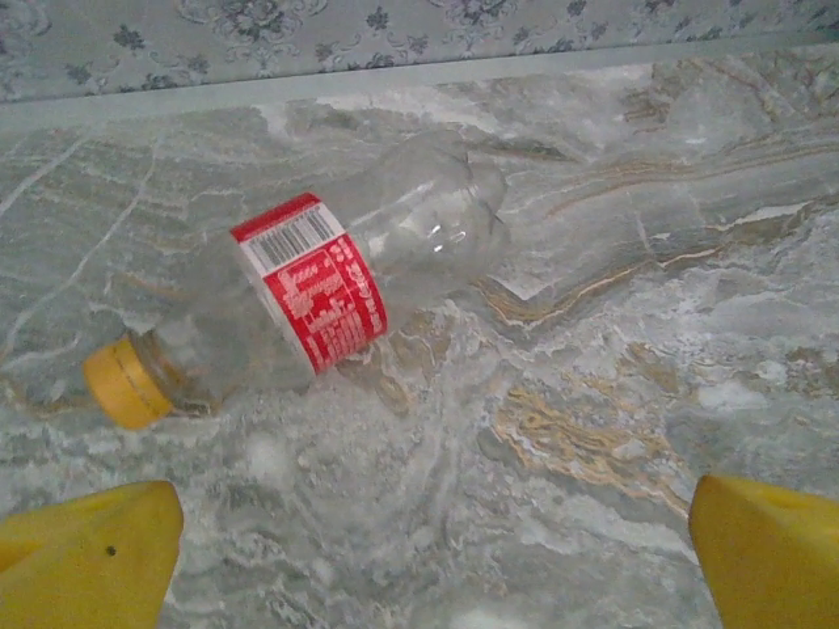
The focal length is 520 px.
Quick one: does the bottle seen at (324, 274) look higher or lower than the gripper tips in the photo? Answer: Higher.
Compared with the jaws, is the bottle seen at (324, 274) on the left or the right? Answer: Left.
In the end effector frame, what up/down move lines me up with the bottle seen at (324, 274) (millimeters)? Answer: 12 mm up.
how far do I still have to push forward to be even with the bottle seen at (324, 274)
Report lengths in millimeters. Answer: 87 mm.
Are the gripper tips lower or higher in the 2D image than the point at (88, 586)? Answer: Higher.
